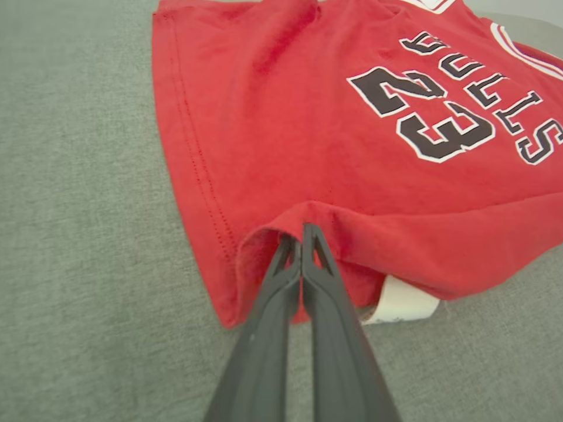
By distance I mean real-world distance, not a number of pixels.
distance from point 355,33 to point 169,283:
23 cm
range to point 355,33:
23 cm
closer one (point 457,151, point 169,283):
Point 169,283
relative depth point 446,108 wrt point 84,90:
3 cm
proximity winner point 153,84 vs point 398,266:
Point 398,266
